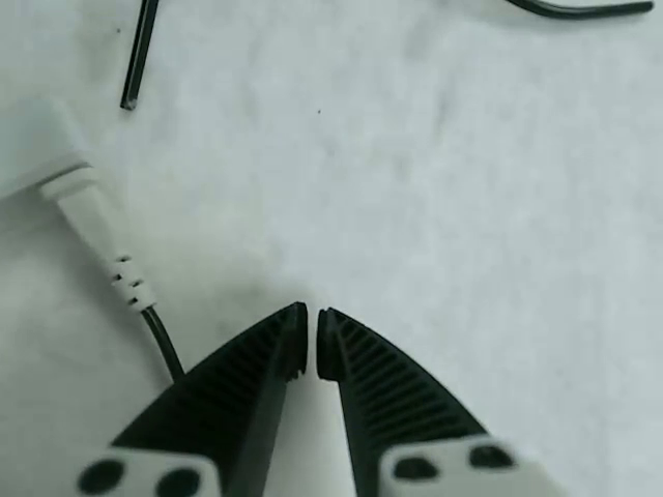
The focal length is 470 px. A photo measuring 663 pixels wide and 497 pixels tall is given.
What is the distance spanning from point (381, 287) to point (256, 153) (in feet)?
0.19

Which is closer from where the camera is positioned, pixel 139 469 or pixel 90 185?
pixel 139 469

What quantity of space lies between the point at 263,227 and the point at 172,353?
0.149 feet

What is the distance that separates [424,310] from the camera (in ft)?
0.47

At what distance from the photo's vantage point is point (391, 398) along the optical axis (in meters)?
0.10

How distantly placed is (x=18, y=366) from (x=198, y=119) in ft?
0.30

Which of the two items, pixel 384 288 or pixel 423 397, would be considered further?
pixel 384 288

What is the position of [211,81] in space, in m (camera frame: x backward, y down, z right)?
(-0.148, -0.051, -0.036)

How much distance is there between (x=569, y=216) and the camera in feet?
0.47

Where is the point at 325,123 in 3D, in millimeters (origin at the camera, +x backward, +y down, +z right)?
(-147, -37, 0)

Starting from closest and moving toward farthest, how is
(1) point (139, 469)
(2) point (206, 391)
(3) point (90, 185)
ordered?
(1) point (139, 469), (2) point (206, 391), (3) point (90, 185)

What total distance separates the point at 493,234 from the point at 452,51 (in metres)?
0.06

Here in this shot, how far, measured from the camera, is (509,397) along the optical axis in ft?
0.46

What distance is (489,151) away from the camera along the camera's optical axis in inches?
5.76

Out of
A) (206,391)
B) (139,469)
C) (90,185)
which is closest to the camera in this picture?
(139,469)

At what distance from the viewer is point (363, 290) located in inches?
5.66

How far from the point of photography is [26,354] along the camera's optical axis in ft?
0.47

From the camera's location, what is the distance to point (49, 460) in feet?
0.46

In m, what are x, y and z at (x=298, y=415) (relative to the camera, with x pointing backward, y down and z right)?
(-0.139, 0.051, -0.008)

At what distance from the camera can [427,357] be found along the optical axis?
0.14 metres

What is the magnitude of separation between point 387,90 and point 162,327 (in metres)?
0.10

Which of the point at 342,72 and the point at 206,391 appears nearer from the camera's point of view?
the point at 206,391
